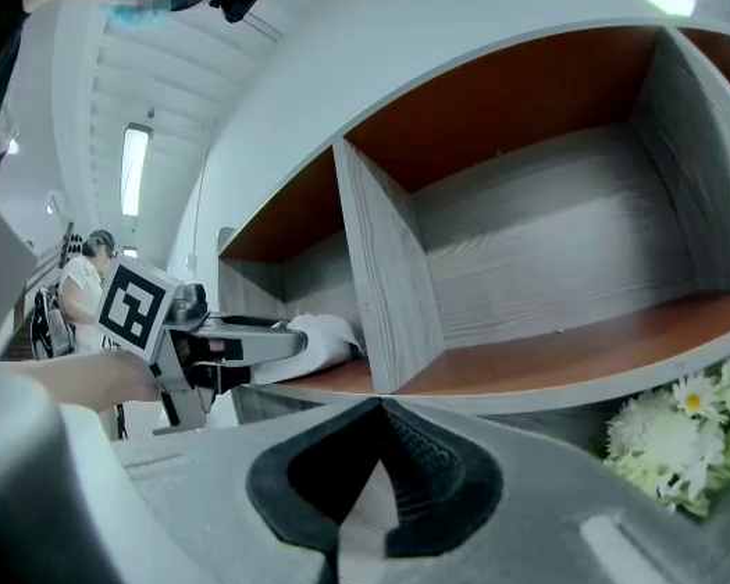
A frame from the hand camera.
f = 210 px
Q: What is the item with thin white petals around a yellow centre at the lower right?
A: It is a daisy-like flower.
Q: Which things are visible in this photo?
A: The photo shows a grey shelving unit with reddish-brown boards, two grippers, a cube bearing a black-and-white marker, a white object, flowers, a person in the background and ceiling lights.
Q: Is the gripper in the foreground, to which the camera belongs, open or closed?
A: The foreground gripper appears closed, with the tips of its black fingers meeting.
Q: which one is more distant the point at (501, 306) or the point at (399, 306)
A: the point at (501, 306)
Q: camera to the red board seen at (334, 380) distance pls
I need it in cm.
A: 18.8 cm
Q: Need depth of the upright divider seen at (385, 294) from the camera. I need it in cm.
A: 14.9 cm
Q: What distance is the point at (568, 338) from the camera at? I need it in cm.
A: 12.2 cm
